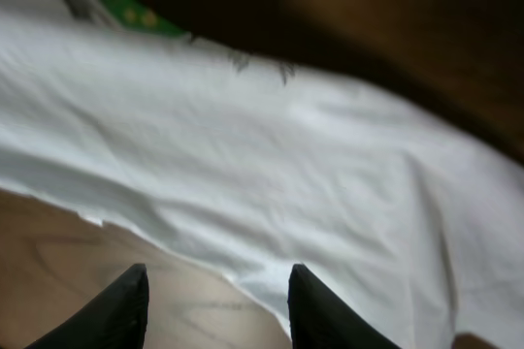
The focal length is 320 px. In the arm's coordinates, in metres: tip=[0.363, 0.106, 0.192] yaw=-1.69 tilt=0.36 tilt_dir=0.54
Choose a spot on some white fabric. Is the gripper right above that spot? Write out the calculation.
White fabric: at (266, 174)
Where the gripper would land: (270, 180)
Offset right in the image: about -0.004 m
Offset up in the image: about 0.005 m
Image right, in the arm's axes = (cos(yaw), sin(yaw)) = (cos(-1.69), sin(-1.69)) = (-0.119, -0.993)
Image up, in the arm's axes = (-sin(yaw), cos(yaw)) = (0.993, -0.119)
Move = offset right * image right + offset up * image up = -0.004 * (-0.119, -0.993) + 0.005 * (0.993, -0.119) = (0.005, 0.003) m
Goal = tip + move = (0.363, 0.106) + (0.005, 0.003) = (0.368, 0.109) m
Length of the move = sqrt(0.005^2 + 0.003^2) = 0.006 m
Lined up (within 0.02 m)? 0.006 < 0.02, so yes
